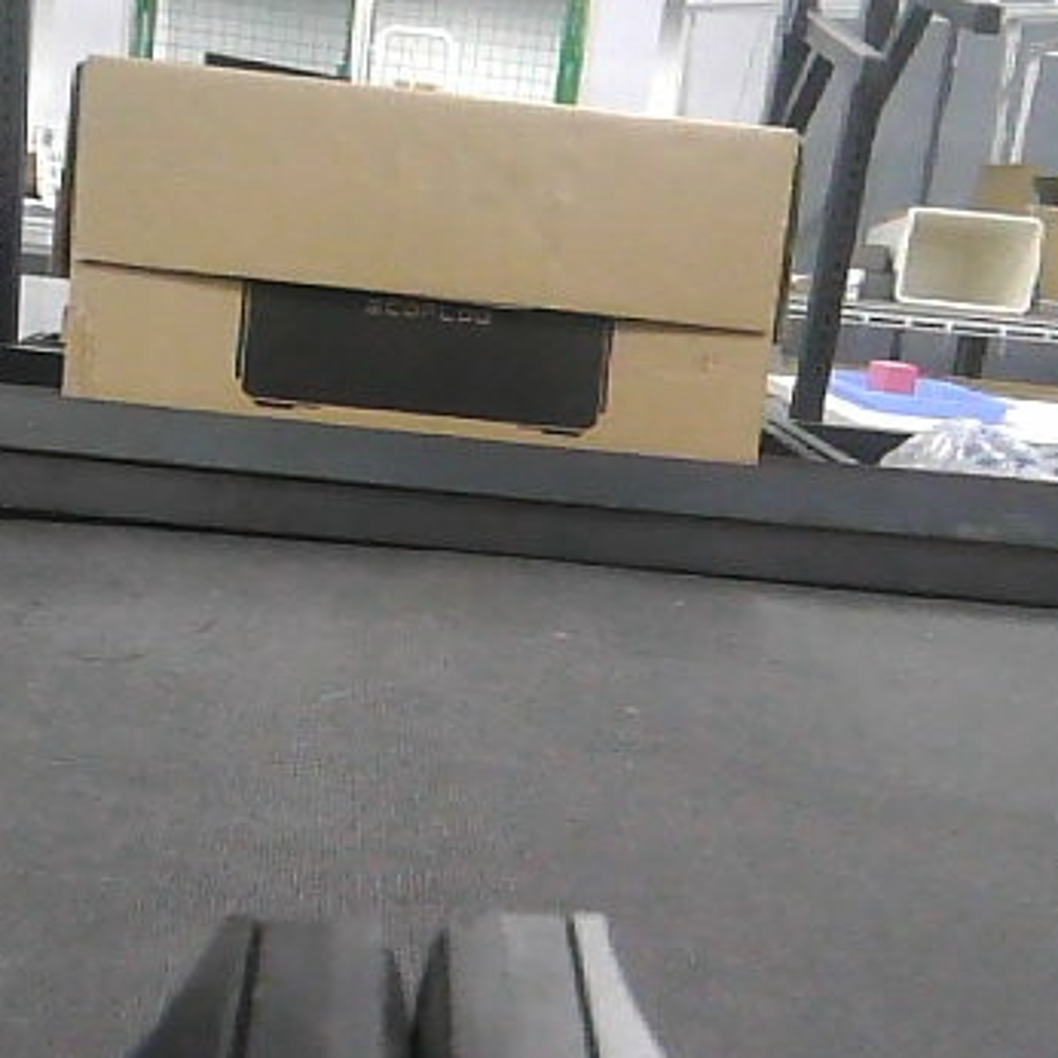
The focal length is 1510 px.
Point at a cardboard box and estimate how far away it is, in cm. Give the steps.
Position in the image: (426, 227)
Edges: (68, 225), (780, 298)
Span in the image = √((780 − 68)² + (298 − 225)²) = 716 px
Physical span ≈ 45.2 cm
Depth = focal length × physical span / span in the image = 1510 × 45.2 / 716 = 95.3 cm
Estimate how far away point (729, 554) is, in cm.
96.7
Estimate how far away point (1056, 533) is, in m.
0.966
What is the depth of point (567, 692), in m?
0.724
